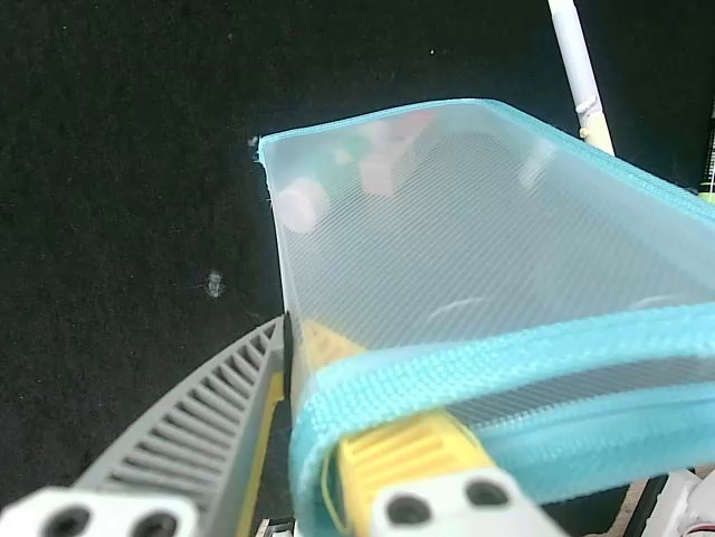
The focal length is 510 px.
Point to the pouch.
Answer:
(469, 258)

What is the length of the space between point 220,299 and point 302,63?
13.8 cm

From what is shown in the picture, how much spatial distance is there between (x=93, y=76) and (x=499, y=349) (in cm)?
27.6

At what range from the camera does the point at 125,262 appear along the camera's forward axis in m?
0.285

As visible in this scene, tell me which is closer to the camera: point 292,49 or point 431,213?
point 431,213

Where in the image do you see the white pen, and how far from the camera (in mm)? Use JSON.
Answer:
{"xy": [575, 62], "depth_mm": 283}

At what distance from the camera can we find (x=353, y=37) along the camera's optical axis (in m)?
0.279

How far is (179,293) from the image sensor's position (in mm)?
285

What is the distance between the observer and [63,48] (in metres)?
0.279

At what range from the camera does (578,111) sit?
0.284 m

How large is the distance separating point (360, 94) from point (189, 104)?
94mm

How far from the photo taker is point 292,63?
0.280m

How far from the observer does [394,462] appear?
0.079 meters

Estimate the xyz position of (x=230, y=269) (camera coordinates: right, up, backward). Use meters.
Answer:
(-0.064, -0.004, -0.285)

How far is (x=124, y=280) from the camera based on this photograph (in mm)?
286

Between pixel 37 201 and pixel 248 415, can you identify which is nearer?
pixel 248 415

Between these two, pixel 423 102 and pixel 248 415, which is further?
pixel 423 102

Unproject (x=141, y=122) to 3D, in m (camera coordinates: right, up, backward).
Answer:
(-0.112, 0.077, -0.281)

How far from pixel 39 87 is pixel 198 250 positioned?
0.406 ft
